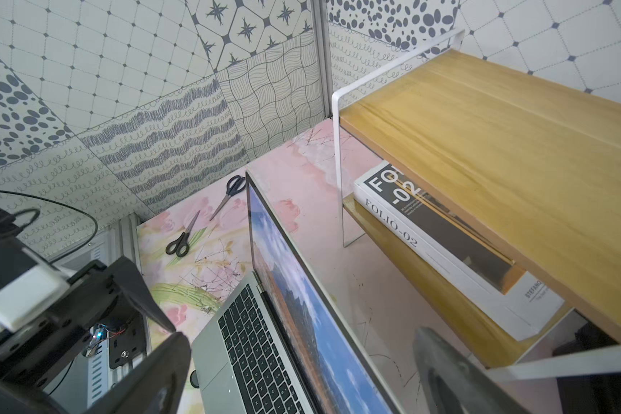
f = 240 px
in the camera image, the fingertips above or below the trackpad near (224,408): above
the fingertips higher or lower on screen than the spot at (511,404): higher
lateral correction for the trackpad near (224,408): left
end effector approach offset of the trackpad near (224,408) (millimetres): 146
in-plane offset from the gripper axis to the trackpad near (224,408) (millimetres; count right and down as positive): [-121, 351]
